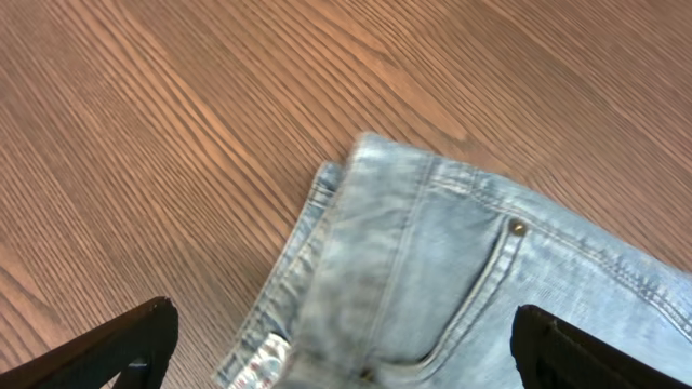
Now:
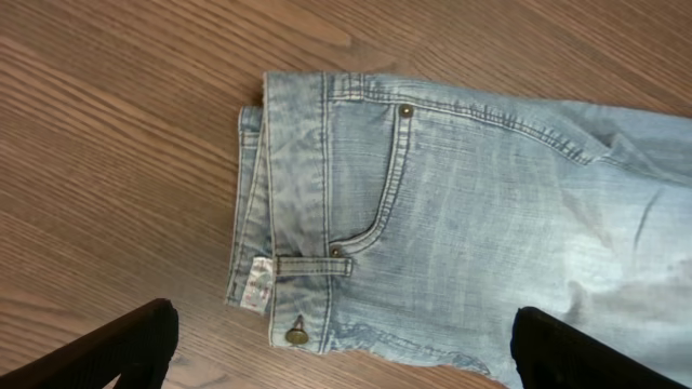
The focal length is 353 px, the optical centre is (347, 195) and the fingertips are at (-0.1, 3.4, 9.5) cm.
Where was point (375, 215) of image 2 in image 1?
[435, 343]
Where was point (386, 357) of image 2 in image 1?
out of view
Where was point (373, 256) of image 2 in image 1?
out of view
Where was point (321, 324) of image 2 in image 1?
out of view
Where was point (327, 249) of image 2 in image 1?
[361, 364]
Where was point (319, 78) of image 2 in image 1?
[423, 156]
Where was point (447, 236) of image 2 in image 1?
out of view
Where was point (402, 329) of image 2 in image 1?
out of view
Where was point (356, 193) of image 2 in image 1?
[421, 306]
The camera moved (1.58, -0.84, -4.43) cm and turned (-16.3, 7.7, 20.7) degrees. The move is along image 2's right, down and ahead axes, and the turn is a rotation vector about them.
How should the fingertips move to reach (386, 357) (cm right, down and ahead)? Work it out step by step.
In image 1: out of view, so can't triangulate
Depth ~ 28.6 cm
Right of the camera = (x - centre x) * depth / focal length = (386 - 347) * 28.6 / 353 = 3.2 cm
Down from the camera = (y - centre y) * depth / focal length = (357 - 195) * 28.6 / 353 = 13.1 cm
From the fingertips = (right, down, depth) - fingertips = (3.2, 13.1, 28.6) - (-0.1, 3.4, 9.5) = (3.3, 9.7, 19.1) cm
Between the fingers? no
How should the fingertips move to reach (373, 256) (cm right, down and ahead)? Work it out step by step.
In image 1: out of view, so can't triangulate
Depth ~ 27.5 cm
Right of the camera = (x - centre x) * depth / focal length = (373 - 347) * 27.5 / 353 = 2.0 cm
Down from the camera = (y - centre y) * depth / focal length = (256 - 195) * 27.5 / 353 = 4.8 cm
From the fingertips = (right, down, depth) - fingertips = (2.0, 4.8, 27.5) - (-0.1, 3.4, 9.5) = (2.1, 1.4, 18.0) cm
Between the fingers? no
